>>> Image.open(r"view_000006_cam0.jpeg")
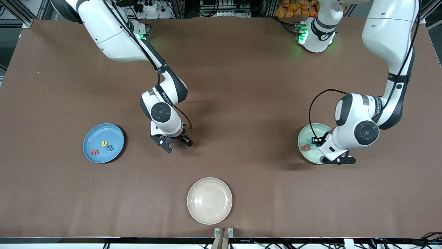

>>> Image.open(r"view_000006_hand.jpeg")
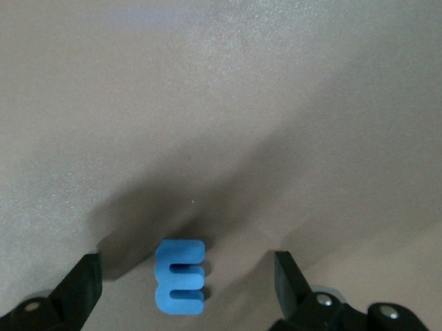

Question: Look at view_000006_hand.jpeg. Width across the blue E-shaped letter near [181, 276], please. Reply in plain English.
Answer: Side to side, the width of the blue E-shaped letter near [181, 276] is about 24 millimeters.

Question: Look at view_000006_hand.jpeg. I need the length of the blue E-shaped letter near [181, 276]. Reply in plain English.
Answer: Tip to tip, the blue E-shaped letter near [181, 276] measures about 38 millimeters.

